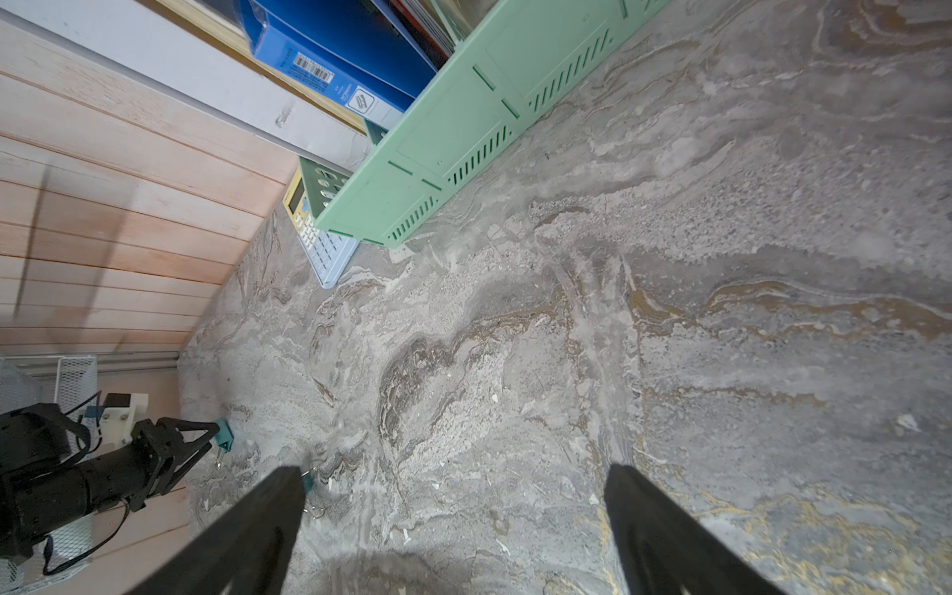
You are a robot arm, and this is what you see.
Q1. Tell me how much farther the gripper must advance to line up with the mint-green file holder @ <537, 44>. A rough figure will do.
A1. 0.18 meters in the pointing direction.

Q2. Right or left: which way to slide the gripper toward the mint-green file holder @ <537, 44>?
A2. Right!

